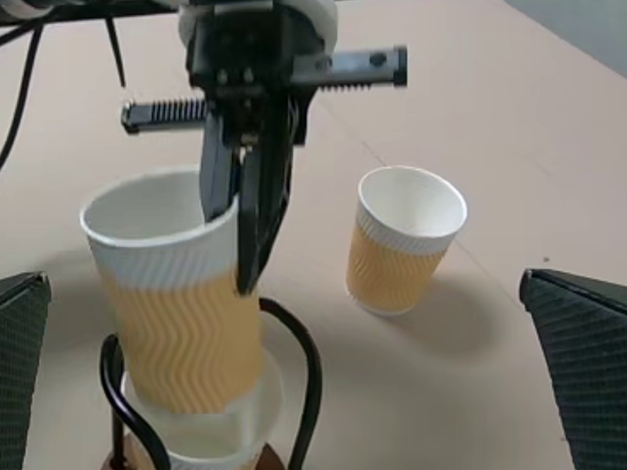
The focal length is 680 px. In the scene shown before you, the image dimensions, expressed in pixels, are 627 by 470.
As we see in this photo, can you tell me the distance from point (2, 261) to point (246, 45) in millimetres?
285

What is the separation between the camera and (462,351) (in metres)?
0.466

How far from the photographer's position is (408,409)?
42.2 cm

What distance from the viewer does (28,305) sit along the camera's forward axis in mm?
89

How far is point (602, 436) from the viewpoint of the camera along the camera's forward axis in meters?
0.090

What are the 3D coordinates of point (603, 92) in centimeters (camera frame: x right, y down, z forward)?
(32.5, -16.2, 80.8)

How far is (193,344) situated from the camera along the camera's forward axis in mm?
244

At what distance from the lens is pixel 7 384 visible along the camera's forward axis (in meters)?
0.080

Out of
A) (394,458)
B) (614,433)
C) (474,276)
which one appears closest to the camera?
(614,433)

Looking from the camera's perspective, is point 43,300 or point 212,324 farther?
point 212,324

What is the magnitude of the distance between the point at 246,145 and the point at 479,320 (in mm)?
278

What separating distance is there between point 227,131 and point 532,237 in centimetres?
37.0

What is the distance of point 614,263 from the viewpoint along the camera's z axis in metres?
0.566

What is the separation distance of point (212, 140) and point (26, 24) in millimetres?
165

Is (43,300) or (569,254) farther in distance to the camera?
(569,254)

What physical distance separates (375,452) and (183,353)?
7.38 inches

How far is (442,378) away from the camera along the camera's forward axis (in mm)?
445

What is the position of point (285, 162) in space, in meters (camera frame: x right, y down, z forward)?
(-0.012, -0.029, 0.267)

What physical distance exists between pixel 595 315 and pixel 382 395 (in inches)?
13.62

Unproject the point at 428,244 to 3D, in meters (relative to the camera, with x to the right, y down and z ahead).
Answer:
(0.069, 0.006, 0.430)

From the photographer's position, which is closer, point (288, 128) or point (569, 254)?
point (288, 128)

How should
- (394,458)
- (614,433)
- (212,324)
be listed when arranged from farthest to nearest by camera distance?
(394,458), (212,324), (614,433)

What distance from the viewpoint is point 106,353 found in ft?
0.855
